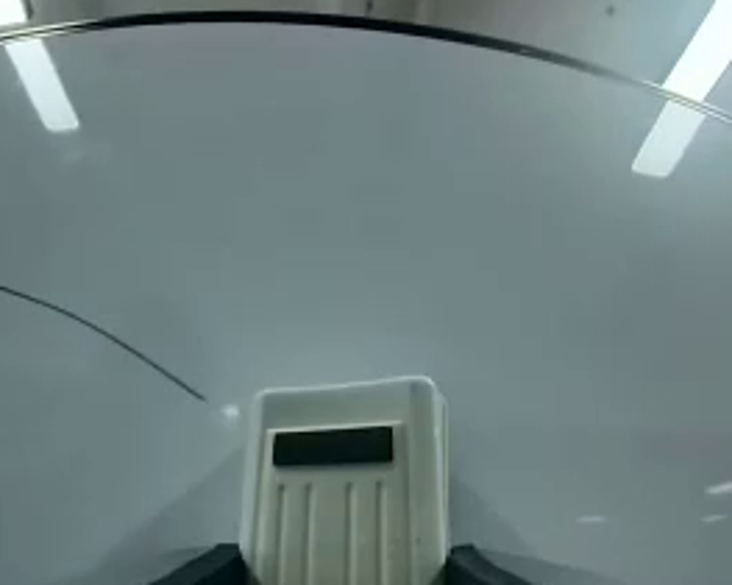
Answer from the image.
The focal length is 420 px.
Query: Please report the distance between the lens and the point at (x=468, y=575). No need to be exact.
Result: Looks like 8 cm.
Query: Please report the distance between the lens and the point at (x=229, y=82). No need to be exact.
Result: Looks like 24 cm.
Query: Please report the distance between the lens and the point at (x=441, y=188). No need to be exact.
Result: Looks like 20 cm.
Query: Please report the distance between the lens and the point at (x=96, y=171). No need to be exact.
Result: Looks like 19 cm.
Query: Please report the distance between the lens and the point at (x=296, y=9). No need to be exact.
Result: Looks like 190 cm.
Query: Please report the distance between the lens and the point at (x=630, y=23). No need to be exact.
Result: Looks like 198 cm.
